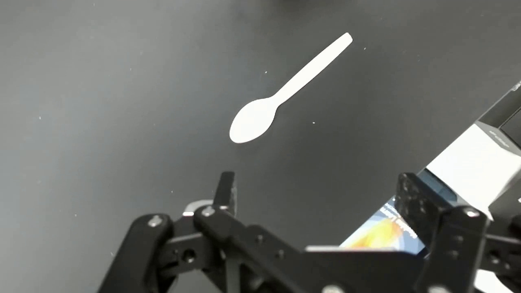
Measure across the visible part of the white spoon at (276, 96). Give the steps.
True size ≈ 12.6 cm
Opposite edges: (232, 141), (323, 49)
Apparent size = √((323 − 232)² + (141 − 49)²) = 129 px
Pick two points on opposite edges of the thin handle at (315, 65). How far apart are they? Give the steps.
True size ≈ 9.0 cm
Opposite edges: (276, 99), (350, 36)
Apparent size = √((350 − 276)² + (99 − 36)²) = 97 px
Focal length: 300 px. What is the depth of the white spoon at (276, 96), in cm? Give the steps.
Depth = focal length × true size / apparent size = 300 × 12.6 / 129 = 29.3 cm
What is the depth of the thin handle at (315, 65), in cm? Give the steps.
Depth = focal length × true size / apparent size = 300 × 9.0 / 97 = 27.8 cm
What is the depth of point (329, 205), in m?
0.337
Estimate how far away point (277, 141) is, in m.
0.310
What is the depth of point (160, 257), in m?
0.095
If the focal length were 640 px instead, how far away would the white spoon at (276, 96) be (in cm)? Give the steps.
Depth = focal length × true size / apparent size = 640 × 12.6 / 129 = 62.5 cm
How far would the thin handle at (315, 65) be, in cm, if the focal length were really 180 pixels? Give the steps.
Depth = focal length × true size / apparent size = 180 × 9.0 / 97 = 16.7 cm
